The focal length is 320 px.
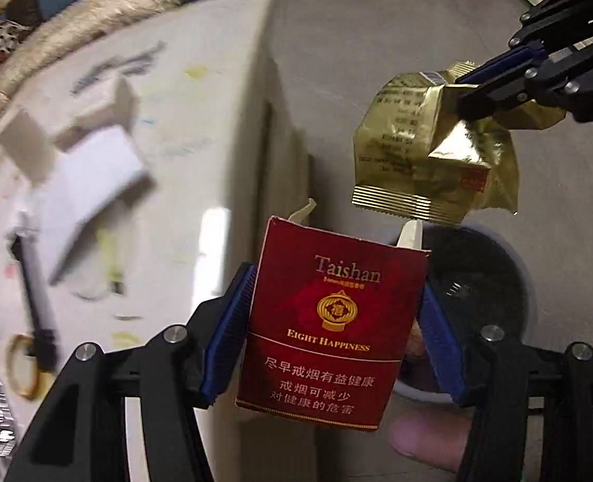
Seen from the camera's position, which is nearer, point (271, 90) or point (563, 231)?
point (271, 90)

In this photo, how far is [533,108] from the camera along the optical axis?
0.436 feet

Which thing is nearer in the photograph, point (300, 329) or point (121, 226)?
point (300, 329)

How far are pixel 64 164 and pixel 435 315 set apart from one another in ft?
1.089

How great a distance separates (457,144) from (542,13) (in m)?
0.099

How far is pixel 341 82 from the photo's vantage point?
2.987 ft

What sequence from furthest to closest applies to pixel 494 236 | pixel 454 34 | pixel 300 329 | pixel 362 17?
pixel 362 17, pixel 454 34, pixel 494 236, pixel 300 329

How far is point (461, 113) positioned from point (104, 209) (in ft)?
0.952

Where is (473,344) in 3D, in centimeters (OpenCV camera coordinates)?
(4.5, 2.9, 7.2)

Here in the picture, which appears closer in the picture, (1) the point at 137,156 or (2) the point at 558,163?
(1) the point at 137,156

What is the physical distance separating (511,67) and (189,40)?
0.404 meters

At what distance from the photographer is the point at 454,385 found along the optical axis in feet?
0.227

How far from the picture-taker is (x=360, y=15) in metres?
1.087

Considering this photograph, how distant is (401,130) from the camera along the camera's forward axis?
165mm

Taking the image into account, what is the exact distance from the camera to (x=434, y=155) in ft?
0.519

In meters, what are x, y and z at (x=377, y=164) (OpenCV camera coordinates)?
(0.048, -0.045, 0.184)

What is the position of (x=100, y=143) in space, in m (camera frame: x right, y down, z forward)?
(-0.192, -0.085, 0.261)

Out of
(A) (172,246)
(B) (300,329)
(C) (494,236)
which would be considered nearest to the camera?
(B) (300,329)

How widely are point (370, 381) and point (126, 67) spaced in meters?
0.485

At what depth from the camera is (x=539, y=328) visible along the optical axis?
509 millimetres

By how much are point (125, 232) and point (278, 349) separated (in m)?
0.196

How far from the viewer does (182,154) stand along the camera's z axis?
10.37 inches

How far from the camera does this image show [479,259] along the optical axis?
399mm
